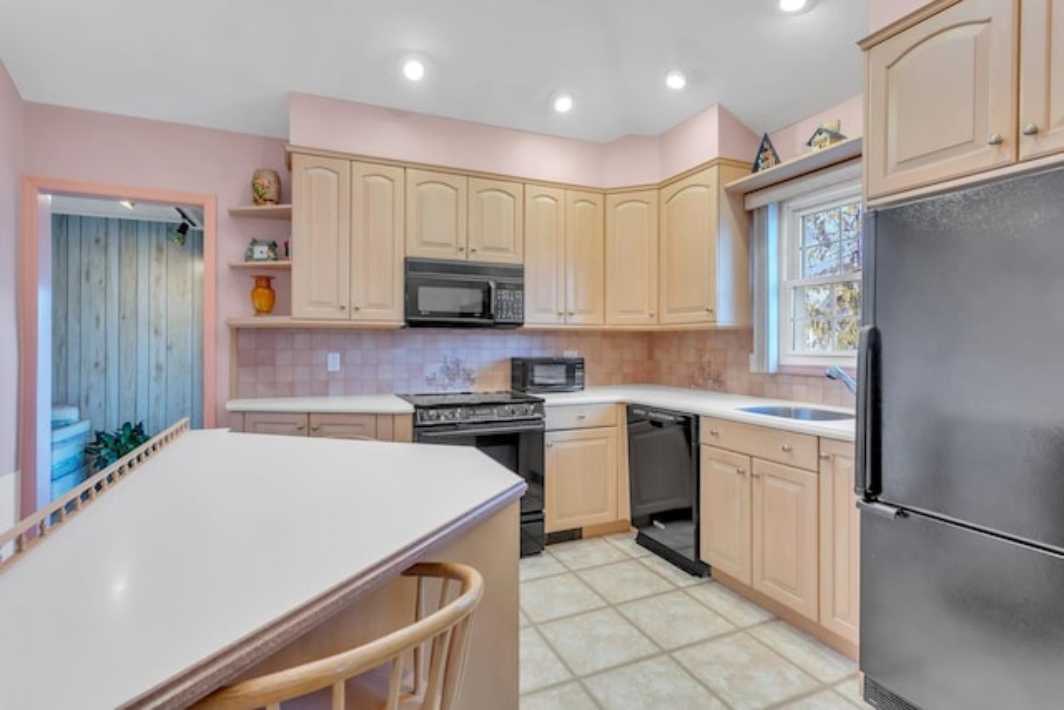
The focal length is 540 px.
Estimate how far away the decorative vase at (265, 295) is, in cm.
311.9
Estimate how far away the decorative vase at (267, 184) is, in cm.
312.1
